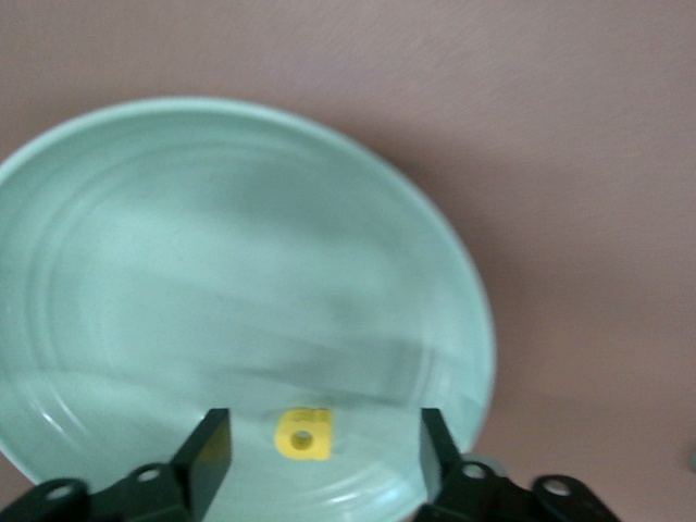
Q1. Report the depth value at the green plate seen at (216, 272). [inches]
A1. approx. 6.4 in

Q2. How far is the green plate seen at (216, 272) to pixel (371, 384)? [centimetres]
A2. approx. 8.0 cm

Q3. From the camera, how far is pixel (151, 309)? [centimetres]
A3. approx. 16.9 cm

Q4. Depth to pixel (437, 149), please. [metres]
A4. approx. 0.150 m

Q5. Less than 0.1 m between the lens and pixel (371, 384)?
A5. no

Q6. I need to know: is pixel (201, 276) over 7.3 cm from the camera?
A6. yes

